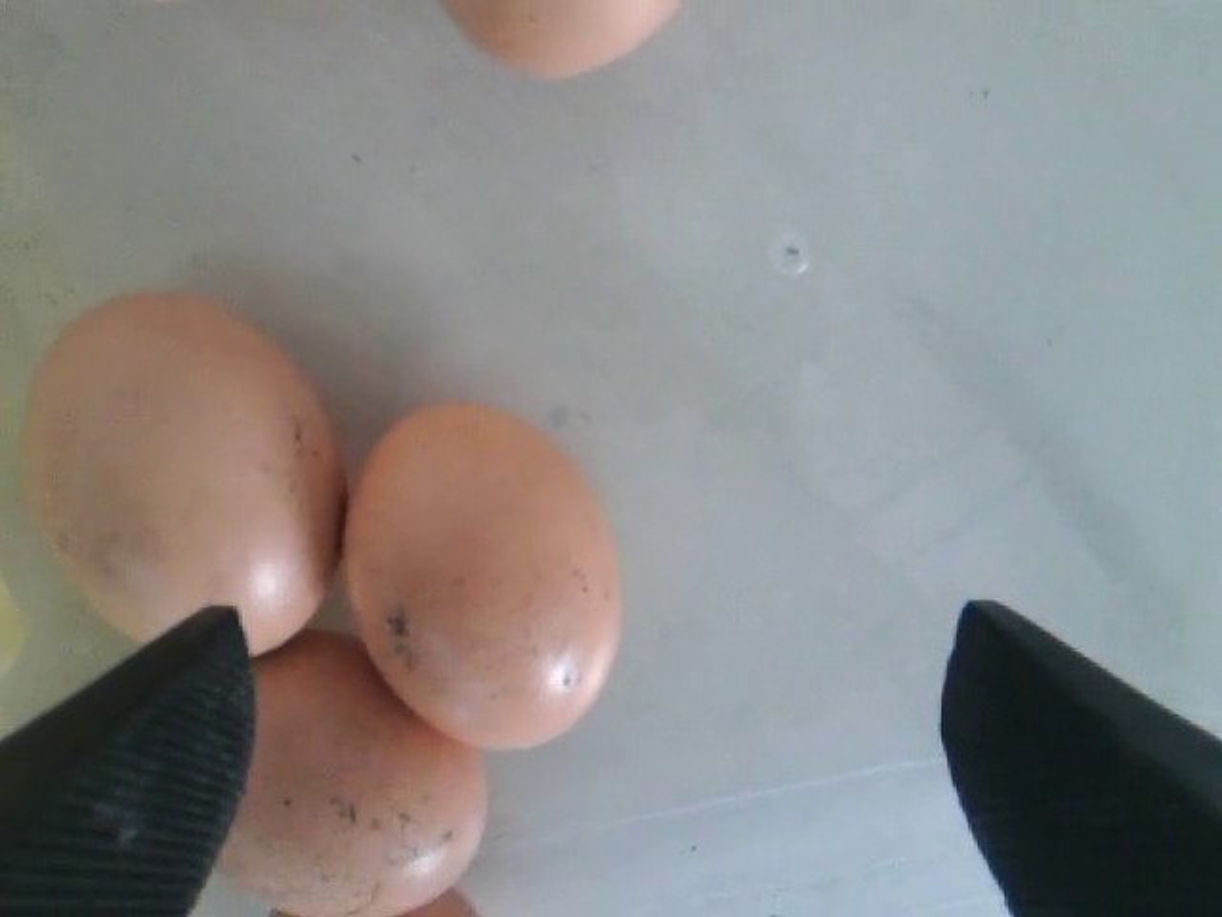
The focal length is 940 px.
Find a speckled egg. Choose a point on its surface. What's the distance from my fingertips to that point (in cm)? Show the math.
Where the fingertips would meet: pixel (604, 671), depth ≈ 12.0 cm
Speckled egg: pixel (482, 575), depth ≈ 13.2 cm
Forward = object depth − fingertip depth = 13.2 − 12.0 = 1.2 cm
Right of the fingertips ≈ -1.7 cm
Down from the fingertips ≈ -1.0 cm
Distance = √(forward² + right² + down²) = √(1.2² + (-1.7)² + (-1.0)²) = 2.3 cm
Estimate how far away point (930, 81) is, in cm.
15.8
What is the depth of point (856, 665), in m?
0.192
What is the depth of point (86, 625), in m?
0.174
